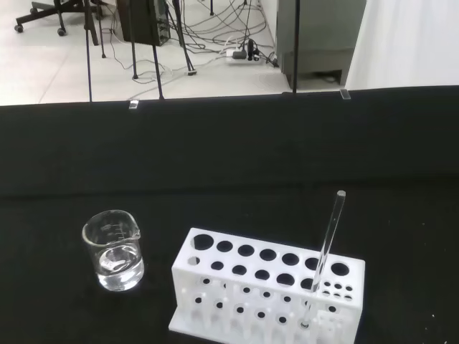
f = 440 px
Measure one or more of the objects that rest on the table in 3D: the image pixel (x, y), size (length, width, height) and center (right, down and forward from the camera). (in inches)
1. glass beaker: [112, 237]; [2.7, 2.7, 3.7]; [-6.2, 4.5, 24.3] in

